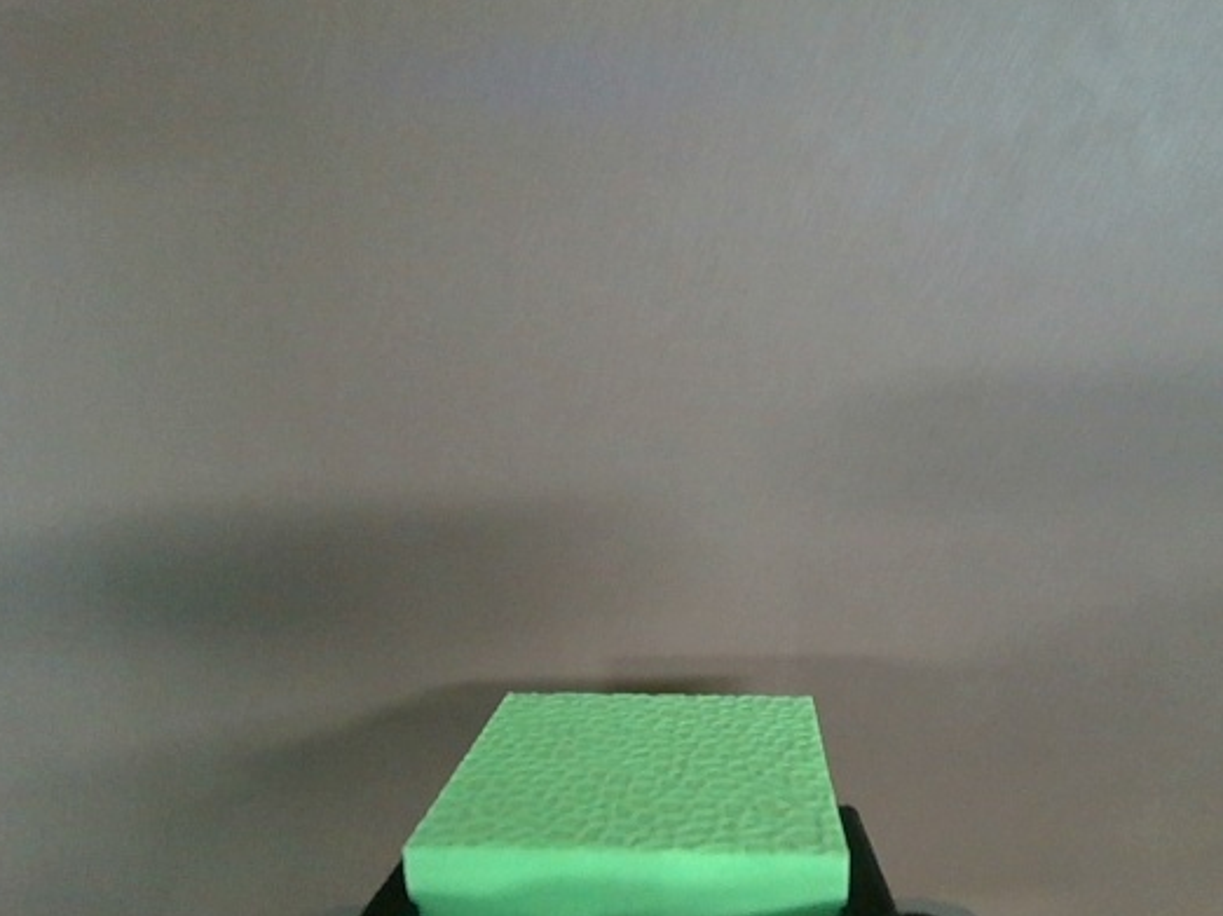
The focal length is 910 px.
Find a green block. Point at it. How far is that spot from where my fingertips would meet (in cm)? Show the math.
Where the fingertips would meet: at (646, 842), depth ≈ 16.4 cm
Green block: at (624, 870), depth ≈ 11.8 cm
Forward = object depth − fingertip depth = 11.8 − 16.4 = -4.6 cm
Right of the fingertips ≈ 0.0 cm
Down from the fingertips ≈ -1.3 cm
Distance = √(forward² + right² + down²) = √((-4.6)² + 0.0² + (-1.3)²) = 4.8 cm
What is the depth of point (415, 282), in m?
0.196
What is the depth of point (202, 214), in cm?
19.1
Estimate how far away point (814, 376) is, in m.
0.206
